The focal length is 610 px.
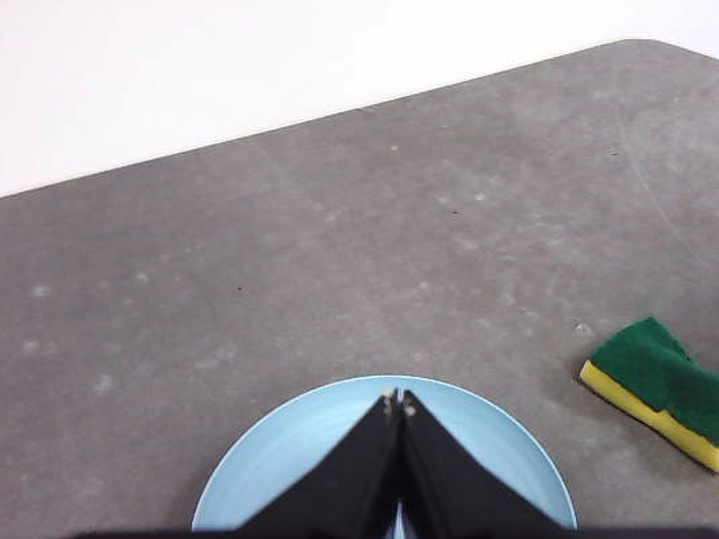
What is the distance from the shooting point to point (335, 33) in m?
0.771

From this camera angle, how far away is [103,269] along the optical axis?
22.33 inches

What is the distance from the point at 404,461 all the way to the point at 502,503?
0.026m

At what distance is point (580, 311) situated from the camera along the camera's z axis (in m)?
0.489

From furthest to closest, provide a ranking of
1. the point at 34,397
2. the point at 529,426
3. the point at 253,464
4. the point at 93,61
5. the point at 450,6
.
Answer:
the point at 450,6
the point at 93,61
the point at 34,397
the point at 529,426
the point at 253,464

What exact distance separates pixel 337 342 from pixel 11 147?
42.0 centimetres

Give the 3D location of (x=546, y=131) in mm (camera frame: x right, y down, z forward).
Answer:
(235, -173, 765)

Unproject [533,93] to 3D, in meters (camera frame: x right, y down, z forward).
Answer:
(0.247, -0.250, 0.869)

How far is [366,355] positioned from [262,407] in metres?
0.086

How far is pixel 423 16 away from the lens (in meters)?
0.824

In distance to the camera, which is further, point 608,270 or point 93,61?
point 93,61

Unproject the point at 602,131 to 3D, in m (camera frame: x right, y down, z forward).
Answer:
(0.303, -0.173, 0.758)

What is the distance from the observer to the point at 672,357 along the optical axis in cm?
39.8

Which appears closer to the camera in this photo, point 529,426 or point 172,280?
point 529,426

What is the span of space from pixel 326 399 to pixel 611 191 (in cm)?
41.4

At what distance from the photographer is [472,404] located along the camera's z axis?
0.387 metres

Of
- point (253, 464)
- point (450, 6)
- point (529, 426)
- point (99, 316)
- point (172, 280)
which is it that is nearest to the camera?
point (253, 464)

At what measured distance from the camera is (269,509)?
0.084 m

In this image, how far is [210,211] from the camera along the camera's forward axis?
25.32 inches

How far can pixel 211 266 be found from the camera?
1.851 ft

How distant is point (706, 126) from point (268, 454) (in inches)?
27.14

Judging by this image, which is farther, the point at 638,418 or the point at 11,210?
the point at 11,210

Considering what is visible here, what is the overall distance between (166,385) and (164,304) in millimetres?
96
